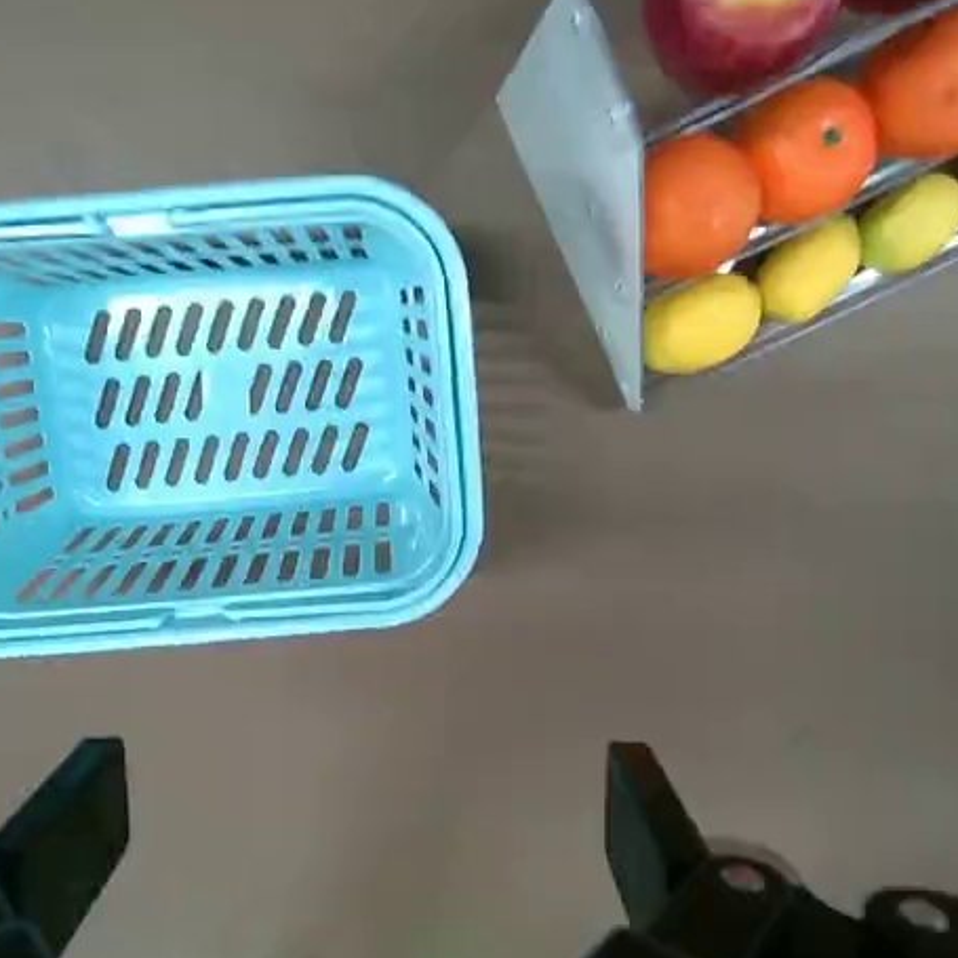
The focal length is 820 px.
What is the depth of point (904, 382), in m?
0.609
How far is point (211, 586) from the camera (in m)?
0.471
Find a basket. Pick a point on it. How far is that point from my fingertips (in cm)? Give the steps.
Where the fingertips would meet: at (370, 754), depth ~ 15.6 cm
Basket: at (453, 394), depth ~ 42.2 cm
Forward = object depth - fingertip depth = 42.2 - 15.6 = 26.6 cm
Right of the fingertips ~ 2.9 cm
Down from the fingertips ~ -10.0 cm
Straight-line distance = sqrt(forward**2 + right**2 + down**2) = sqrt(26.6**2 + 2.9**2 + (-10.0)**2) = 28.6 cm
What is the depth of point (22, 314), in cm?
54.8
